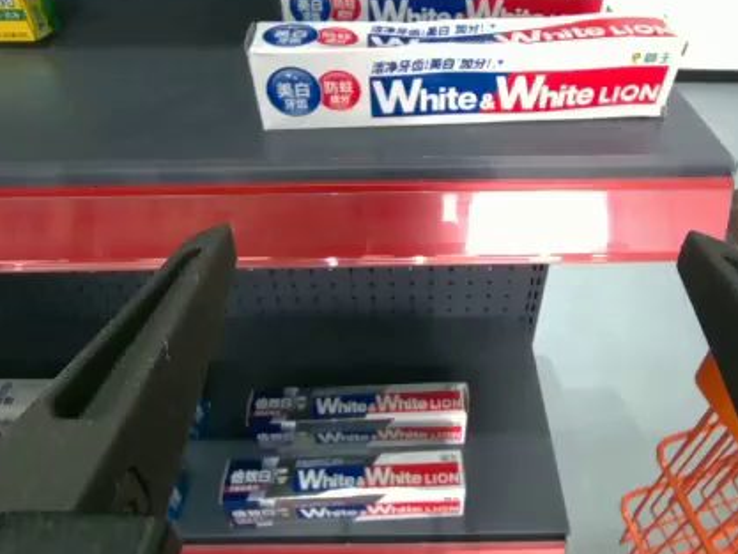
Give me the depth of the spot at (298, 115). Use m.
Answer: 0.304 meters.
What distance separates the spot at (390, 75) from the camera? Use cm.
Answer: That's 28.5 centimeters.
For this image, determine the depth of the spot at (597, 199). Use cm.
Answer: Roughly 27.0 centimeters.
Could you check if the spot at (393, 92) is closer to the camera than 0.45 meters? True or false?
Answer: True.
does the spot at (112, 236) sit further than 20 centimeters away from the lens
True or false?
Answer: True.
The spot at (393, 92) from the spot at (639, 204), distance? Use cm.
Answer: 13.4 centimeters
